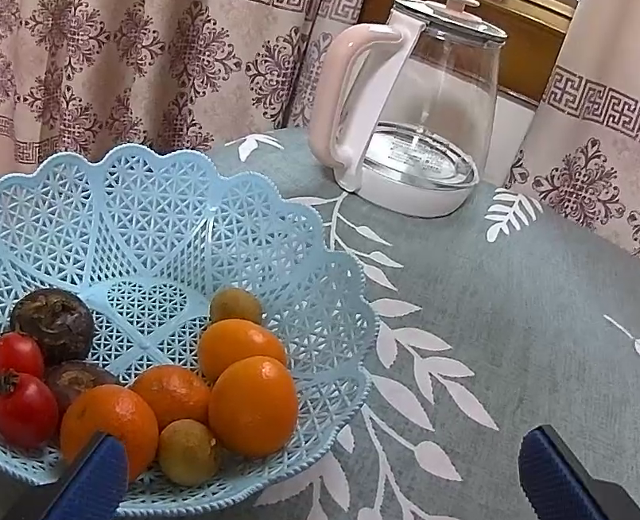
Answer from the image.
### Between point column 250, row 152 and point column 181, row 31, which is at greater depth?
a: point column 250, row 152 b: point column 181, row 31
b

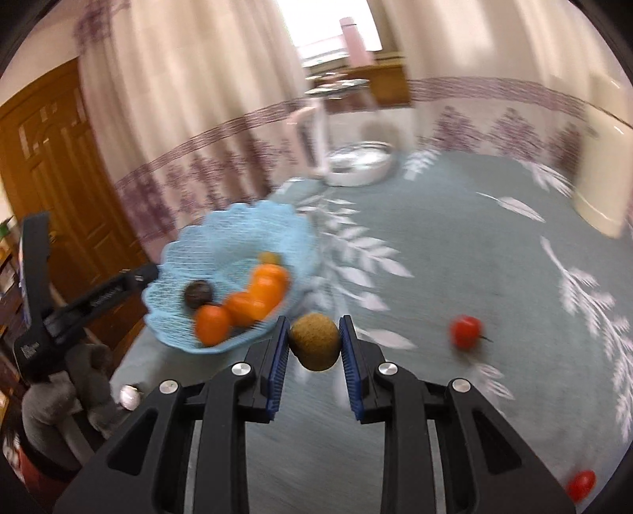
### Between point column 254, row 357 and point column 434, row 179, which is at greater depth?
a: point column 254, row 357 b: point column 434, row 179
b

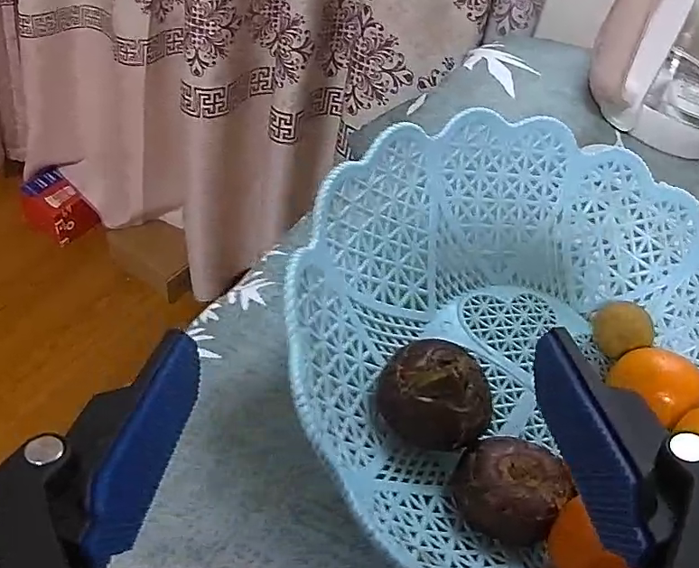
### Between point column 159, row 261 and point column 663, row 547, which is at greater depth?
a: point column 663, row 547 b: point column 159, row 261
b

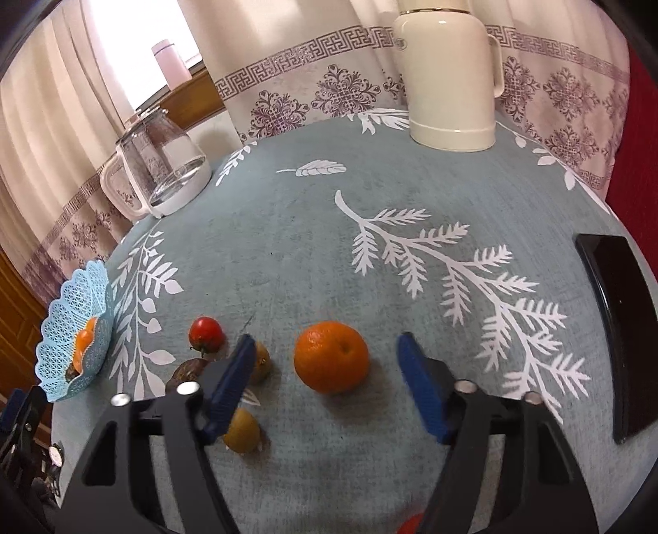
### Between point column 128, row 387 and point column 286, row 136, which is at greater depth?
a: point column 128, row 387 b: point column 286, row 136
b

